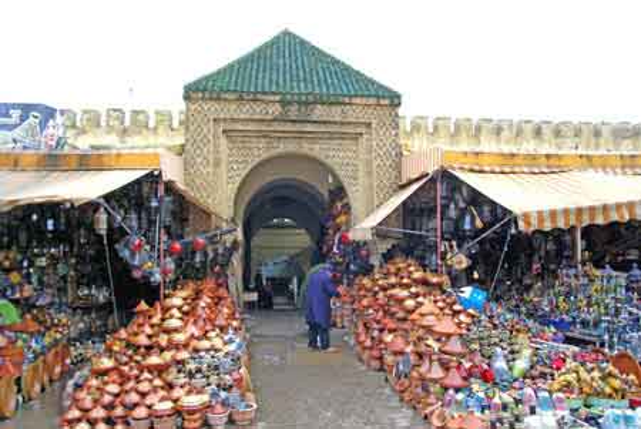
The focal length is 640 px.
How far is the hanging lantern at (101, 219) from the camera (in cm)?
746.5
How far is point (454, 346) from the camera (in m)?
5.68
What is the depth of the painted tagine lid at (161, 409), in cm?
519.1
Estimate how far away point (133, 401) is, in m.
5.28
